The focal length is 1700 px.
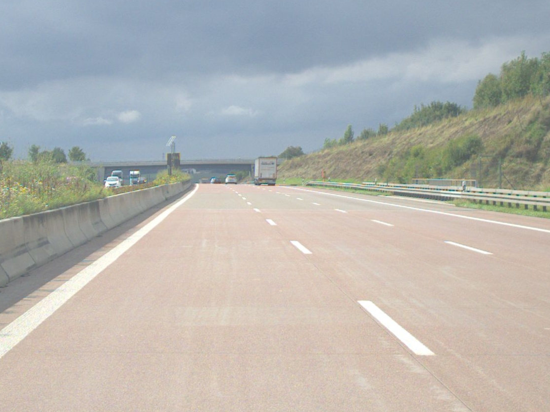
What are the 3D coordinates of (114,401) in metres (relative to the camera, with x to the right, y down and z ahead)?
(-1.07, 1.30, 11.33)

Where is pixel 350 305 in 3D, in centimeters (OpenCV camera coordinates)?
(87, 114, 1956)

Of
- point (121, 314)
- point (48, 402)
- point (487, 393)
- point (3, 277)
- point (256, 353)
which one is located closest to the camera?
point (48, 402)

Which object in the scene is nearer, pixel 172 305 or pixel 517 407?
pixel 517 407

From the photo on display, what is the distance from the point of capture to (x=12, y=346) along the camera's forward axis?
1466cm

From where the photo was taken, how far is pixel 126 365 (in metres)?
13.4

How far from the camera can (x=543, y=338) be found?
631 inches

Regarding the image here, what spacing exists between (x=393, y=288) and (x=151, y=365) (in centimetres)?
956

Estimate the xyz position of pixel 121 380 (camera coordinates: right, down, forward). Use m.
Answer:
(-1.13, 1.27, 12.47)

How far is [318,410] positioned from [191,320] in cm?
670

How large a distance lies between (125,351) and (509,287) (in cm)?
972

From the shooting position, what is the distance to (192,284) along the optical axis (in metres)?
23.1

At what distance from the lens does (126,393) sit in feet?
38.3

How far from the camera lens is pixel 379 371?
43.5ft

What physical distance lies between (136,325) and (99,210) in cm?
2310

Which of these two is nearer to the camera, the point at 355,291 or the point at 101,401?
the point at 101,401

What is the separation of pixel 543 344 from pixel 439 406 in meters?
4.41

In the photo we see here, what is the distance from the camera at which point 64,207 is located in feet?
105

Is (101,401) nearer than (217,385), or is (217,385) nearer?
(101,401)

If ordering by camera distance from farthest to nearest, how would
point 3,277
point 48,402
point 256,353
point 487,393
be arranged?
1. point 3,277
2. point 256,353
3. point 487,393
4. point 48,402

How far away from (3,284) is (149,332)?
5516mm

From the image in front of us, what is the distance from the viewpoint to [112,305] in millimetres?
19044

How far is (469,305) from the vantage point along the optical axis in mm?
19703
